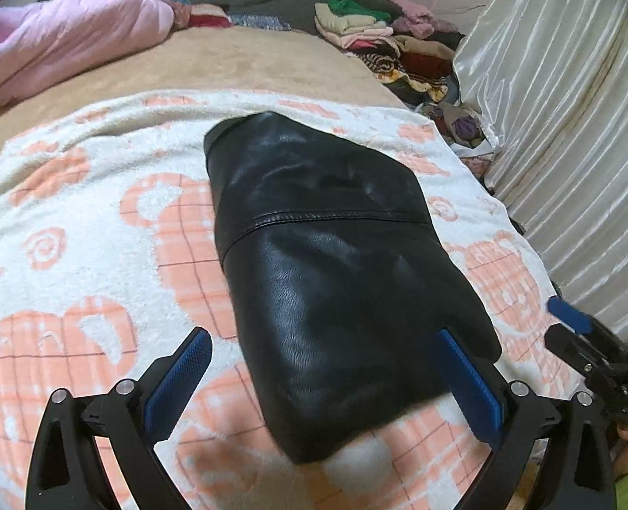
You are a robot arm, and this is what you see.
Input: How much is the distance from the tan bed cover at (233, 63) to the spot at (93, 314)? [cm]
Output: 72.4 centimetres
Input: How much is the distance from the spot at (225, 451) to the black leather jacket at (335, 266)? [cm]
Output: 14.8 centimetres
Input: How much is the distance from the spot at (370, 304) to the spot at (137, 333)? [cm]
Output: 17.2 centimetres
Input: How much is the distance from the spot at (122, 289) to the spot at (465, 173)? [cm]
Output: 64.3 centimetres
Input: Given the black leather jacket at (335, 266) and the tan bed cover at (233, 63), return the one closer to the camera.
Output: The black leather jacket
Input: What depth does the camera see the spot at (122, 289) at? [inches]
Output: 7.3 inches
